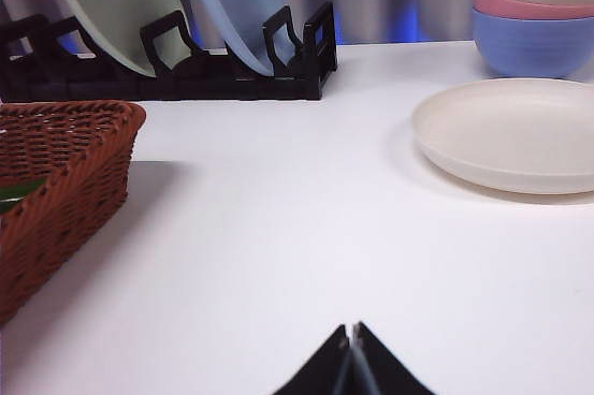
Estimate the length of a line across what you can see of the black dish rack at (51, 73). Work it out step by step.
True size ~ 10.1 cm
Edge pixels: (165, 16), (169, 98)
Size in the image = sqrt((169 - 165)**2 + (98 - 16)**2) = 82 px
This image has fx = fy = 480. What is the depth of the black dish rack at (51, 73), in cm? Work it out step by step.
Depth = focal length * true size / size in the image = 480 * 10.1 / 82 = 59.1 cm
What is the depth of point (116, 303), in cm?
29.2
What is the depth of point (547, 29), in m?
0.472
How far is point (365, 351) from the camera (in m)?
0.111
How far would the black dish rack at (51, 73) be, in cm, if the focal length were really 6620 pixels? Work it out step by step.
Depth = focal length * true size / size in the image = 6620 * 10.1 / 82 = 815.4 cm
